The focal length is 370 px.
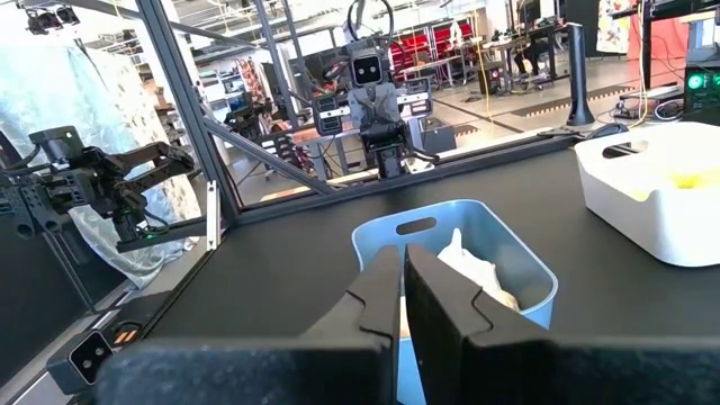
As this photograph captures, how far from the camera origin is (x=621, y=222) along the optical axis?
39.7cm

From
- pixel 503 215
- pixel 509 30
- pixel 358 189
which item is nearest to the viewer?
pixel 503 215

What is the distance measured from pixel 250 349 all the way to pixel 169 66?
0.80 meters

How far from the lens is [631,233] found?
0.38 metres

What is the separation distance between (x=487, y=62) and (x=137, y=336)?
4.87 meters

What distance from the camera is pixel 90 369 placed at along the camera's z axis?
379mm

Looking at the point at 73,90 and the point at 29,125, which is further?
the point at 73,90

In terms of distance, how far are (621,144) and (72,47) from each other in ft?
11.07

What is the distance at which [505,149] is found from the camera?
30.36 inches

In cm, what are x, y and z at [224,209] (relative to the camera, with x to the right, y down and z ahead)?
(-29.4, 1.5, 79.6)

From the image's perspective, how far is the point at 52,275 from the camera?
2716 millimetres

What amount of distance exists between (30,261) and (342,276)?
3177 millimetres

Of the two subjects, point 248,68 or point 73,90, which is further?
point 248,68

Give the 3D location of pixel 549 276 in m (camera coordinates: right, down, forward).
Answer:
(0.127, 0.049, 0.245)

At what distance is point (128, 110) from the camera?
2.98 metres

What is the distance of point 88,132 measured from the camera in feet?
8.63

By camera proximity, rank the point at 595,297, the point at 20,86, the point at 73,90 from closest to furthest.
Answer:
the point at 595,297 < the point at 20,86 < the point at 73,90

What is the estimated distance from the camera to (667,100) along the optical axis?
129.35 inches

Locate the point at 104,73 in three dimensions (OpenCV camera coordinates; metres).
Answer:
(-1.983, -1.003, 2.814)

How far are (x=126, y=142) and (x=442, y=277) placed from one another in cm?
342.0

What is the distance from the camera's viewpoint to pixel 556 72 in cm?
459.8

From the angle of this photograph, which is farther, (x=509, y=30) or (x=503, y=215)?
(x=509, y=30)

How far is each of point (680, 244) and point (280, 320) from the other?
404 millimetres
